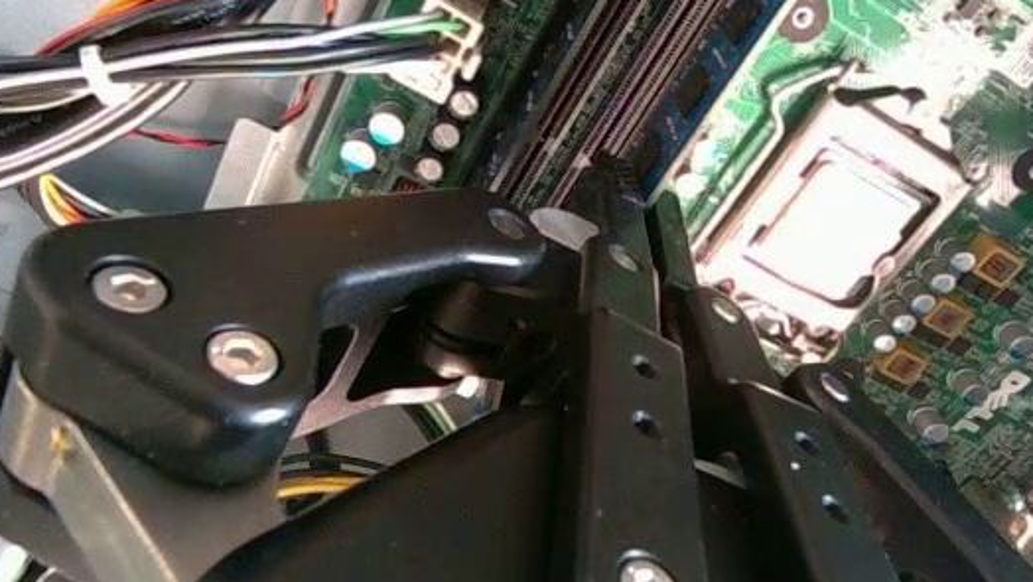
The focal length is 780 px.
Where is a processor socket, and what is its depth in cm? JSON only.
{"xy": [856, 190], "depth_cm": 18.8}
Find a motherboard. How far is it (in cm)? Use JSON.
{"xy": [905, 81], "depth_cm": 17.9}
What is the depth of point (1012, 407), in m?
0.23
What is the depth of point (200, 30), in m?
0.12
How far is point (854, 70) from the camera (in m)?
0.18
